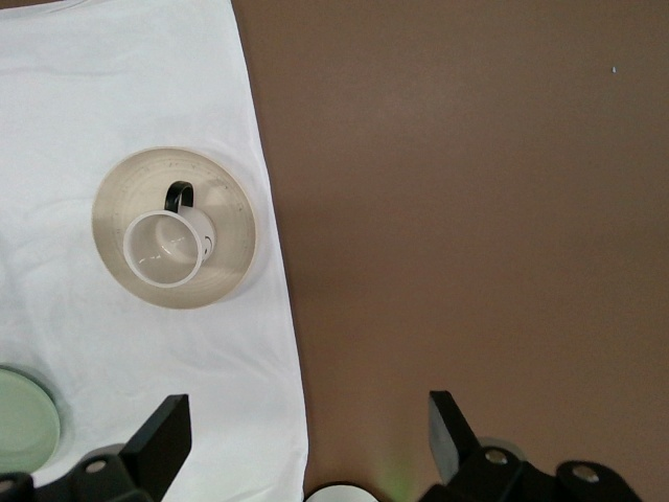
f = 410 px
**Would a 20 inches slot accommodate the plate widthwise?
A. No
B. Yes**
B.

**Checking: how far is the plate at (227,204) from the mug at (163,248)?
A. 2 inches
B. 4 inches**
B.

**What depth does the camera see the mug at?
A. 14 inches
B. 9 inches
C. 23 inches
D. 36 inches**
C.

